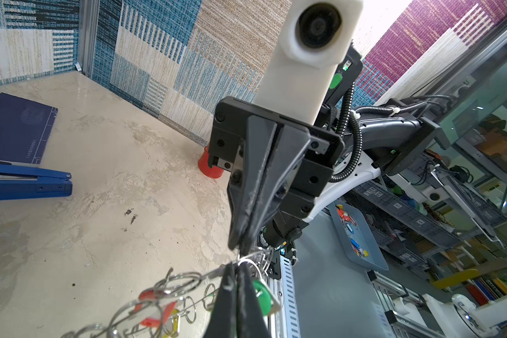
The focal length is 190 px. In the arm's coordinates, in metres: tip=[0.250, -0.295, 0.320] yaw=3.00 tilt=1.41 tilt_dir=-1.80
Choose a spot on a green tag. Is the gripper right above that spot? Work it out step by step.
Green tag: pixel (261, 295)
Spot straight below the gripper: below the picture
Error right in the picture ≈ 0.002 m
Error up in the picture ≈ -0.015 m (measured parallel to the ground, though from here the point appears above the landing spot)
Picture right, in the arm's axes = (cos(yaw), sin(yaw)) = (cos(3.00), sin(3.00)) = (-0.990, 0.141)
Picture up, in the arm's axes = (-sin(yaw), cos(yaw)) = (-0.141, -0.990)
Move = error right × picture right + error up × picture up = 0.002 × (-0.990, 0.141) + (-0.015) × (-0.141, -0.990) = (0.000, 0.015) m
New position = tip + move = (0.250, -0.295) + (0.000, 0.015) = (0.250, -0.280) m
Length of the move = √(0.000² + 0.015²) = 0.015 m
Lined up (within 0.02 m)? 0.015 < 0.02, so yes
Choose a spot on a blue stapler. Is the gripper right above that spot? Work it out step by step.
Blue stapler: pixel (22, 182)
Spot straight below the gripper: below the picture
Error right in the picture ≈ -0.253 m
Error up in the picture ≈ 0.192 m
Picture right, in the arm's axes = (cos(yaw), sin(yaw)) = (cos(3.00), sin(3.00)) = (-0.990, 0.141)
Picture up, in the arm's axes = (-sin(yaw), cos(yaw)) = (-0.141, -0.990)
Move = error right × picture right + error up × picture up = -0.253 × (-0.990, 0.141) + 0.192 × (-0.141, -0.990) = (0.223, -0.226) m
New position = tip + move = (0.250, -0.295) + (0.223, -0.226) = (0.473, -0.521) m
Length of the move = √(0.223² + (-0.226)²) = 0.317 m
Lined up (within 0.02 m)? 0.317 ≥ 0.02, so no
